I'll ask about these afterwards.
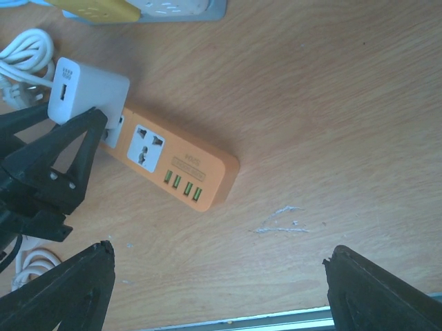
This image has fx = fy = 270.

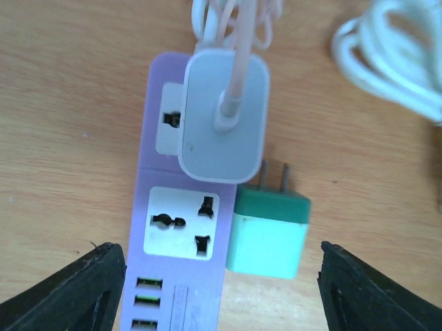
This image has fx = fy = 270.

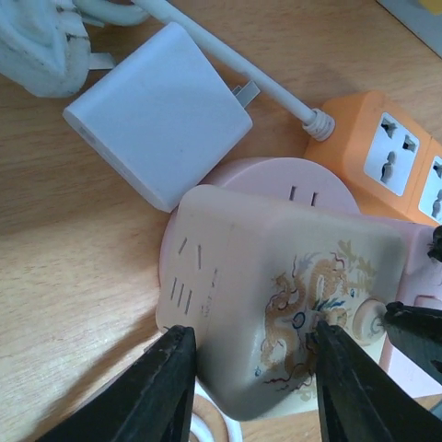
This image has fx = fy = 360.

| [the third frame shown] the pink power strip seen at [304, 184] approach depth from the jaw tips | 8.1 centimetres |
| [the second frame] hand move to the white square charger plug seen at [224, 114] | right by 0.1 centimetres; up by 4.9 centimetres; forward by 1.3 centimetres |
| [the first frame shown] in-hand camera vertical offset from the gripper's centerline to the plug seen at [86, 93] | up by 3.0 centimetres |
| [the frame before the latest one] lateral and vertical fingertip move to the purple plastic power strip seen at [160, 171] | left by 2.9 centimetres; up by 1.2 centimetres |
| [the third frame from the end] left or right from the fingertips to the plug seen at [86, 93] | left |
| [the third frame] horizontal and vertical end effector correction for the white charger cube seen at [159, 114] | left by 3.4 centimetres; up by 5.0 centimetres |
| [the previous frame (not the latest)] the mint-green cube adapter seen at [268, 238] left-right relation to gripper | right |
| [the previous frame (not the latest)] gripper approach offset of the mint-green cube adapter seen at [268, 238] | 3.8 centimetres |
